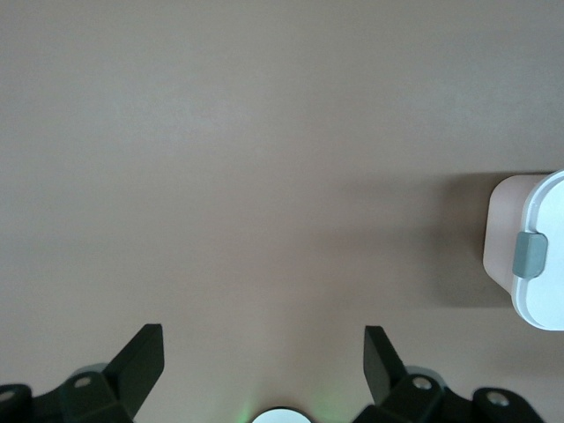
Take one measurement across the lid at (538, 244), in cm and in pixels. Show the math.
True span ~ 20.5 cm
Edges: (538, 184), (538, 326)
Apparent span = 326 - 184 = 142 px
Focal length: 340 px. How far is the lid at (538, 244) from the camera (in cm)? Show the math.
Distance from the camera = focal length * true span / apparent span = 340 * 20.5 / 142 = 49.1 cm
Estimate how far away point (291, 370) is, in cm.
67.4
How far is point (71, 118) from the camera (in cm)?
58.6
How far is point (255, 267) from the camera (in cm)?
63.3
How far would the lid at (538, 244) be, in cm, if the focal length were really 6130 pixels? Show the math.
Distance from the camera = focal length * true span / apparent span = 6130 * 20.5 / 142 = 885.0 cm
